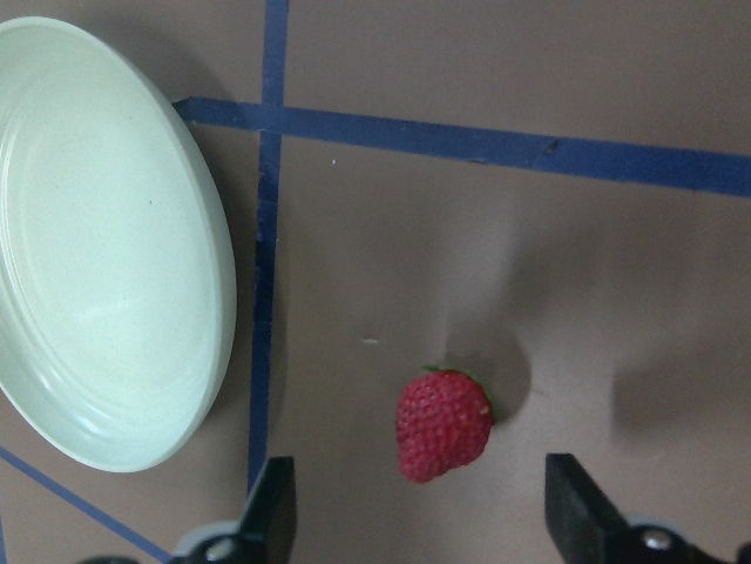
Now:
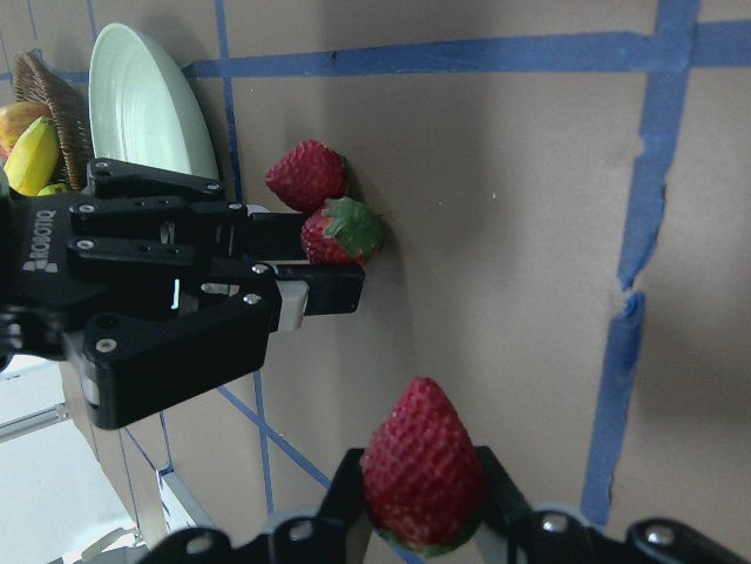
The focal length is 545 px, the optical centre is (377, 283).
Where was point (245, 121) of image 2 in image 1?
[304, 203]
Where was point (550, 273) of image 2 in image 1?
out of view
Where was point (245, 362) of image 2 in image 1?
moved
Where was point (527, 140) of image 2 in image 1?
out of view
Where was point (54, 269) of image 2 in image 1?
out of view
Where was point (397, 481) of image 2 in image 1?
moved
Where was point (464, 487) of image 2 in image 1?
moved
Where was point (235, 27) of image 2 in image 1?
[308, 65]
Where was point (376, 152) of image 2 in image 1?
[619, 290]
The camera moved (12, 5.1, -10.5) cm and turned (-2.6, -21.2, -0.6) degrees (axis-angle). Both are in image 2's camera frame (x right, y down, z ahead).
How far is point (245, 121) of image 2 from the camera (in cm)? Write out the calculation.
Match in image 1: (304, 203)
Lens distortion: small
Without the rotation = (304, 203) rotated by (2.6, 21.2, 0.6) degrees = (510, 176)
Disparity in x = 510 - 245 = 265 px
Pixels from centre = 510 - 377 = 133 px
Depth = (focal length × move right - pixels from centre × move ahead) / disparity = (545 × 12 - 133 × (-10.5)) / 265 = (6540 - (-1396.5)) / 265 = 7936.5 / 265 = 29.9 cm
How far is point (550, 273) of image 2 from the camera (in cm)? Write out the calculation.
Match in image 1: out of view, so can't triangulate
Estimated depth ≈ 17.5 cm
